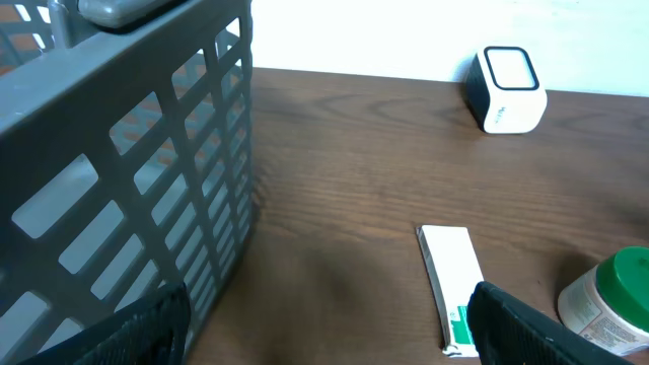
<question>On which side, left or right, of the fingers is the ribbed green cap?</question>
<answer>Right, I think.</answer>
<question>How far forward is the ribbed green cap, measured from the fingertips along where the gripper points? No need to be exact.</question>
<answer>Roughly 0.13 m ahead of the tips.</answer>
